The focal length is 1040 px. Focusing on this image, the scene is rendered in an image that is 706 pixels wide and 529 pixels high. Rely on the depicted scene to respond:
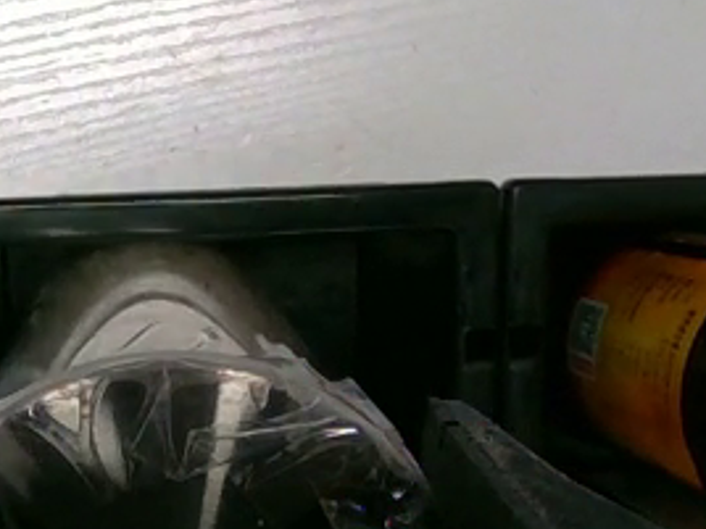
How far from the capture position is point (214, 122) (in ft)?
0.938

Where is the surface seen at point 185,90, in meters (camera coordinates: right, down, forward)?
(-0.046, -0.048, 0.283)

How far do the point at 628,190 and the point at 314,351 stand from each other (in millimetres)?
104

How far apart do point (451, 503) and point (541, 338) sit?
0.104 metres

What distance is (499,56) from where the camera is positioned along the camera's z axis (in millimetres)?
304

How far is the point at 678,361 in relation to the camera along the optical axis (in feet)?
0.728

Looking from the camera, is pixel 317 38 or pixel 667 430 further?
pixel 317 38

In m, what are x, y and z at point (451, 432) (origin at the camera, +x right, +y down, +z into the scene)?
(0.012, 0.021, 0.133)

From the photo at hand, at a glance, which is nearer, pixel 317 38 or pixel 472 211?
pixel 472 211

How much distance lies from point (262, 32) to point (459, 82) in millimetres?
58

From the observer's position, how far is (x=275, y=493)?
0.125 meters

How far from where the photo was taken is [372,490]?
12.8cm

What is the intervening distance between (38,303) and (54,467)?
0.091 meters

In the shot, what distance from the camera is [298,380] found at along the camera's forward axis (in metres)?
0.128

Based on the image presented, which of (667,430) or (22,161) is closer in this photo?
(667,430)

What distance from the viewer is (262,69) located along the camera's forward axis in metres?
0.287

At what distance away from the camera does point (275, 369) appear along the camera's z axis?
129mm

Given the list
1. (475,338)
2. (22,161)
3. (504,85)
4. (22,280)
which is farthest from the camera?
(504,85)

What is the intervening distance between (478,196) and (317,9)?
0.094 m

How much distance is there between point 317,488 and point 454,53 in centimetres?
19.8

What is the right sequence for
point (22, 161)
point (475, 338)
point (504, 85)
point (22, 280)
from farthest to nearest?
1. point (504, 85)
2. point (22, 161)
3. point (475, 338)
4. point (22, 280)

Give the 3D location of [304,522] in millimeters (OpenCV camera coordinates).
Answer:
(-6, 31, 125)

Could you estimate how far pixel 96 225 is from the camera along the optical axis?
20.3 centimetres
